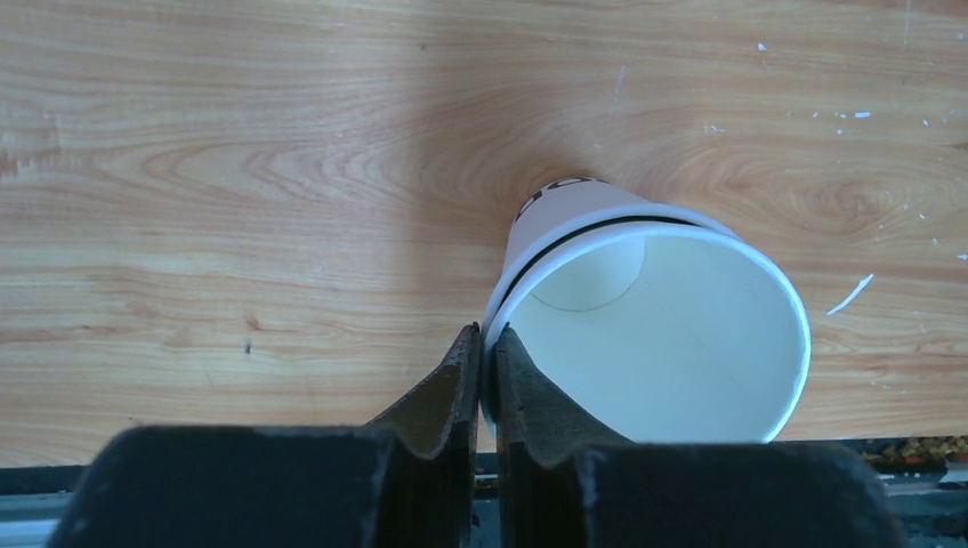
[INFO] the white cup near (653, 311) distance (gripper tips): 8.8 centimetres
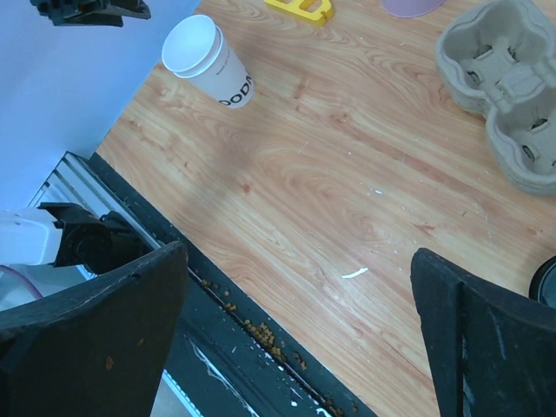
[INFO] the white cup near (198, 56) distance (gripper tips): 43.3 centimetres
